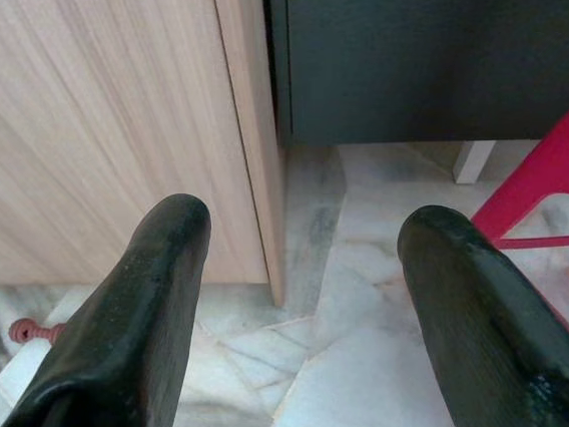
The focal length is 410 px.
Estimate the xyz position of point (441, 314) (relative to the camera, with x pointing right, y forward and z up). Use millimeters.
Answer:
(32, 84, -20)

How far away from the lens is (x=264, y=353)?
65.4cm

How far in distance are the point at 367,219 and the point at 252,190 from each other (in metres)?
0.400

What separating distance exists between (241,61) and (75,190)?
0.826 feet

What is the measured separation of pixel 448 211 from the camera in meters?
0.094

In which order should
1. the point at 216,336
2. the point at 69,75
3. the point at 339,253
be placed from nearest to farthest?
1. the point at 69,75
2. the point at 216,336
3. the point at 339,253

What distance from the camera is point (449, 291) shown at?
0.261ft

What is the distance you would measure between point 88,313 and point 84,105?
332mm

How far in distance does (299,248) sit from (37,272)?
1.414ft

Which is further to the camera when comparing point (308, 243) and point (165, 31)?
point (308, 243)

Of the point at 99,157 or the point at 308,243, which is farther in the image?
the point at 308,243

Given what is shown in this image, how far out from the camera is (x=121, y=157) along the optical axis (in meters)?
0.395

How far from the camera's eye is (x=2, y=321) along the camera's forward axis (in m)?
0.706

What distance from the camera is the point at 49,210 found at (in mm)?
475

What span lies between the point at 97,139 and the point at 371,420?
523 mm

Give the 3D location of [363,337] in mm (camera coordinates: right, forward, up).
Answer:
(126, 661, -199)

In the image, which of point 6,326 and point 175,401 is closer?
point 175,401

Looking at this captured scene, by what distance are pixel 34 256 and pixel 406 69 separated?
565 mm

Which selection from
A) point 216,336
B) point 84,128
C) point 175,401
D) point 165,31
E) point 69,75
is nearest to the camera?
point 175,401

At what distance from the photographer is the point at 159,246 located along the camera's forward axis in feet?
0.250

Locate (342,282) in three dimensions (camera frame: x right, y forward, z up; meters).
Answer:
(0.100, 0.717, -0.119)

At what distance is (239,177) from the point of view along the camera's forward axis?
1.370 ft

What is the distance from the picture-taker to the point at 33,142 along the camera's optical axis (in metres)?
0.380
